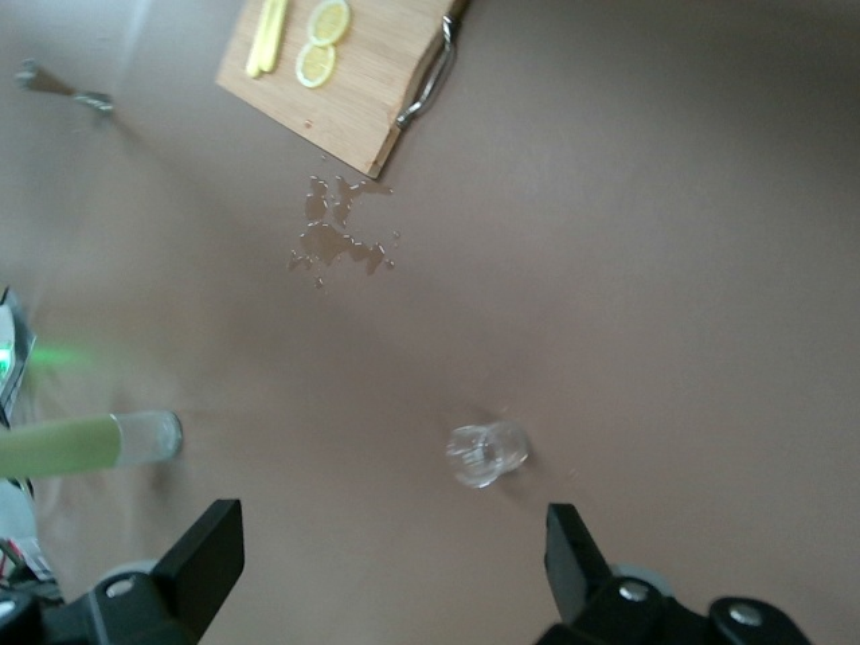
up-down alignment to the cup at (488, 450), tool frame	down: 0.091 meters
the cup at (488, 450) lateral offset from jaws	right: 0.064 meters
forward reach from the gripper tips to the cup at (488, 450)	0.302 meters
